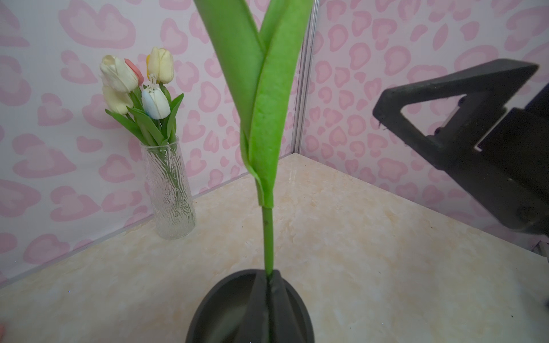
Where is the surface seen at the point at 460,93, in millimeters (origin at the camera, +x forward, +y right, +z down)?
(104, 106, -40)

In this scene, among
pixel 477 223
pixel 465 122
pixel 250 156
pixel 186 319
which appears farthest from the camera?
pixel 477 223

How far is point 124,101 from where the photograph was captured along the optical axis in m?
0.286

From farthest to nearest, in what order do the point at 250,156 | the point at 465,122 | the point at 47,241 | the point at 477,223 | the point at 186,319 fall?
the point at 477,223
the point at 47,241
the point at 186,319
the point at 465,122
the point at 250,156

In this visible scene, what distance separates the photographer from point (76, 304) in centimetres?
30.3

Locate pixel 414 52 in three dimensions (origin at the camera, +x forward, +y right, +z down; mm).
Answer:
(531, 409, -308)

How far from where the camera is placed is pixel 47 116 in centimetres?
31.8

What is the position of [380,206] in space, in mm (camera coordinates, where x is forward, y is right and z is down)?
(552, 326, 96)

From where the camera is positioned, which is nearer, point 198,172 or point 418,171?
point 198,172

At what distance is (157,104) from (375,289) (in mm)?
460

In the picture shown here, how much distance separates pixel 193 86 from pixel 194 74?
2.6cm

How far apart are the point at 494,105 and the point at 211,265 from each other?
1.347ft

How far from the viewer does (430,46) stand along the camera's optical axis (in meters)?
0.506

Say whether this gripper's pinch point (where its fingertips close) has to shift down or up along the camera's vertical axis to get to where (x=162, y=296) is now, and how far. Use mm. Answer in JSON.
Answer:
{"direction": "down", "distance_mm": 145}

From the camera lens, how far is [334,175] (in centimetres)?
69.3

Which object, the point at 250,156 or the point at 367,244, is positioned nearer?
the point at 250,156

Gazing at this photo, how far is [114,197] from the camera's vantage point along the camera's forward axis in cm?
42.9

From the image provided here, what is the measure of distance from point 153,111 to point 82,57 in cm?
19.3

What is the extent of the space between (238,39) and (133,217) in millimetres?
534

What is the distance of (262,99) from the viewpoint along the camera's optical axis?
0.233 feet

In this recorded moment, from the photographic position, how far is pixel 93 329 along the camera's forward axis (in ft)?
0.909

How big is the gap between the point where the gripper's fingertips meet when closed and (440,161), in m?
0.140

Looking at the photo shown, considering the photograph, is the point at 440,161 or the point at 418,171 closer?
the point at 440,161

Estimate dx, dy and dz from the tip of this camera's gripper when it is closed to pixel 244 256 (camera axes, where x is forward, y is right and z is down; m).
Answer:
(0.298, -0.045, 0.112)

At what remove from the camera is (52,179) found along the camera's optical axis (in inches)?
13.64

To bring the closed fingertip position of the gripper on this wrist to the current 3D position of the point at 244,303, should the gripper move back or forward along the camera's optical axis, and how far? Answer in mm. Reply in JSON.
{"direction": "forward", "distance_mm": 53}

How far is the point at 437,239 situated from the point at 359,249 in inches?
8.21
